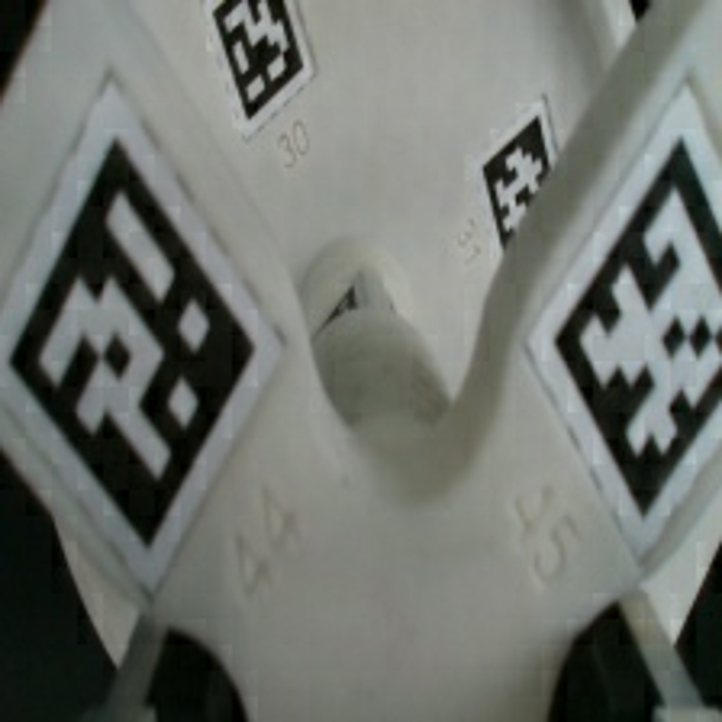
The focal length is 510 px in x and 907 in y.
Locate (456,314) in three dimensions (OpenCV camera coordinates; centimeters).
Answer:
(3.1, -0.8, 17.6)

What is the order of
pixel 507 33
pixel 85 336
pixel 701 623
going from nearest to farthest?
pixel 85 336
pixel 507 33
pixel 701 623

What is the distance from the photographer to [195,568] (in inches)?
2.47

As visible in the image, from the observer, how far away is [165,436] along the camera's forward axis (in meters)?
0.061

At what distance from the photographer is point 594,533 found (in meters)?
0.067

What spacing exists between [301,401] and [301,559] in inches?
0.46

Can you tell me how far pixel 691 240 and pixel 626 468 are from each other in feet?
0.058

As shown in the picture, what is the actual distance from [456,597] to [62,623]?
0.178m

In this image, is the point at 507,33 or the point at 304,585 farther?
the point at 507,33

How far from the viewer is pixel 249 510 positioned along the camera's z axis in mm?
62

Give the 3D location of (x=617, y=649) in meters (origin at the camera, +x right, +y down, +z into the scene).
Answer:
(0.033, 0.021, 0.066)

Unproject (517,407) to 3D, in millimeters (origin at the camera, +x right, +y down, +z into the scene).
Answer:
(18, 4, 62)

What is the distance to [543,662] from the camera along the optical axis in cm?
6.8

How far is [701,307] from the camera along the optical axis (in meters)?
0.064

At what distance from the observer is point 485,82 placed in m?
0.164

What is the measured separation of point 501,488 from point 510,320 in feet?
0.039

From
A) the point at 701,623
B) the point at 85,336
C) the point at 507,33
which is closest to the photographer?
the point at 85,336

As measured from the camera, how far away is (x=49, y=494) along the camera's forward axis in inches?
2.42

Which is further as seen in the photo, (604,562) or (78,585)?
(78,585)

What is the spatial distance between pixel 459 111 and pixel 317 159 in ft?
0.153

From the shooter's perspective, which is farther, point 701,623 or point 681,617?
point 701,623

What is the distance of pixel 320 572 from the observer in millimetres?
64

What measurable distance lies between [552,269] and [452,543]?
2.3 cm
